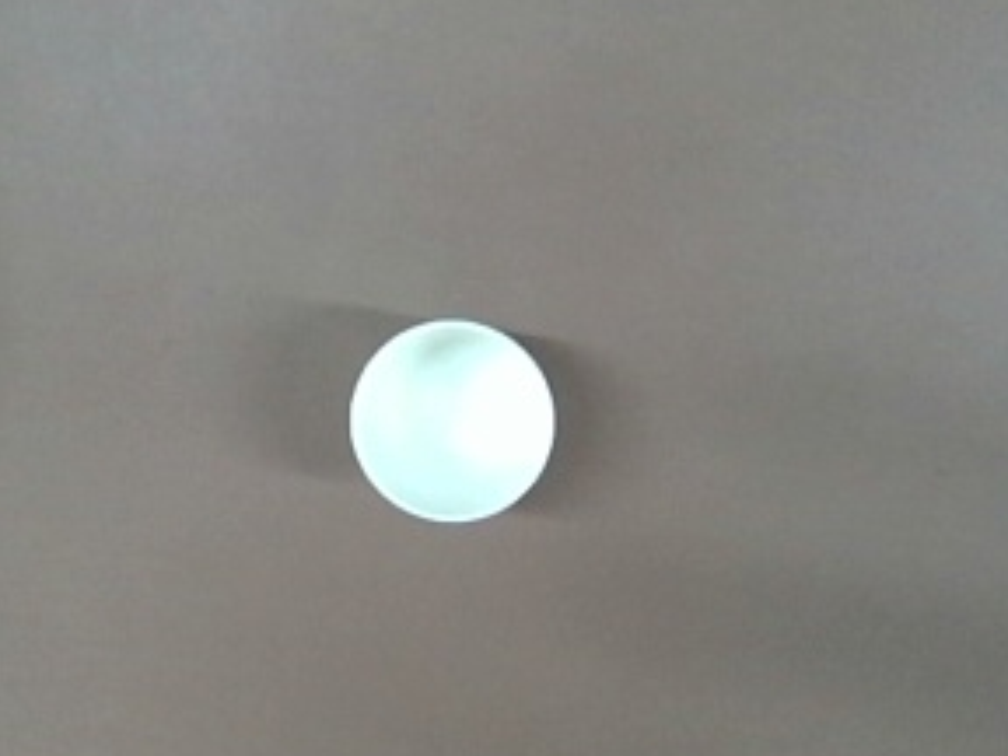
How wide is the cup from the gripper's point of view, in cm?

7.7 cm

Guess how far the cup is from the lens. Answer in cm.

52.7 cm

